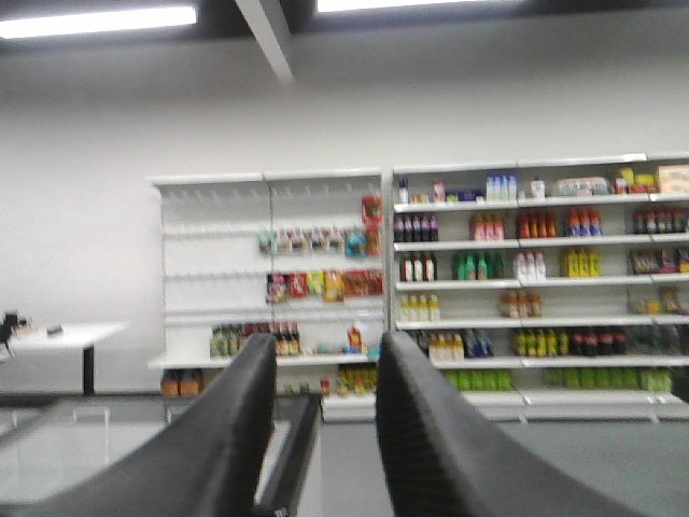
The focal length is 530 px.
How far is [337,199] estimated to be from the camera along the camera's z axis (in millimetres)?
4333

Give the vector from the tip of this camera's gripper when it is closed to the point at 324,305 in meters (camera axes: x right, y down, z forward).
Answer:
(-0.063, 0.545, 4.223)

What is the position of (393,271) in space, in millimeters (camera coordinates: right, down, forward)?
(486, 294, 4223)

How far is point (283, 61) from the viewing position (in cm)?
409.3

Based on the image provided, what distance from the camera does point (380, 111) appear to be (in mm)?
4337

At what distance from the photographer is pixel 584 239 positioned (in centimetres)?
390.3

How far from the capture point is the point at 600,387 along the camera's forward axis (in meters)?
4.026

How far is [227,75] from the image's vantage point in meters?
4.398

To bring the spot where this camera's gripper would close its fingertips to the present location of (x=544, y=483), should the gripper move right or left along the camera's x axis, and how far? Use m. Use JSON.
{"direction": "right", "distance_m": 0.026}

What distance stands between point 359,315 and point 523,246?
4.525 ft

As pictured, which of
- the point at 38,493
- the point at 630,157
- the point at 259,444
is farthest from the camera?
the point at 630,157

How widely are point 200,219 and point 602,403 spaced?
3.341 meters

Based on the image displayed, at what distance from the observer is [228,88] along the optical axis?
439.8 centimetres

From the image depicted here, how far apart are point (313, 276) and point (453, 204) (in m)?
1.257

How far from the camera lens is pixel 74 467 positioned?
1.355 meters

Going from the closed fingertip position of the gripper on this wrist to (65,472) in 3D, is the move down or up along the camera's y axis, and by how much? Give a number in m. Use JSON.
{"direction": "down", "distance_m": 0.556}

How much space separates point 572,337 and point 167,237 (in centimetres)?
328.4

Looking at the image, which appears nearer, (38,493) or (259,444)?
(259,444)

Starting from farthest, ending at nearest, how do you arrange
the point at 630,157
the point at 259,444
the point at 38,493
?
1. the point at 630,157
2. the point at 38,493
3. the point at 259,444

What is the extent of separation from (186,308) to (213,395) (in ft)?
14.894

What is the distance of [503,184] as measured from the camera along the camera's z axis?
397.4 cm

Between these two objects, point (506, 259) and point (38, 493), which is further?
point (506, 259)

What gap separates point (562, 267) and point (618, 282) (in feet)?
1.689

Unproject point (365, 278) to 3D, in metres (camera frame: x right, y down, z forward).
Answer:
(0.270, 0.353, 4.315)

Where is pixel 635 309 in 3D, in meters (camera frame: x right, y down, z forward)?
(2.311, 0.569, 4.091)

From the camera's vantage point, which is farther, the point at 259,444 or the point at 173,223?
the point at 173,223

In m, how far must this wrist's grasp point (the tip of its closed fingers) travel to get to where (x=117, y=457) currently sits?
1.517
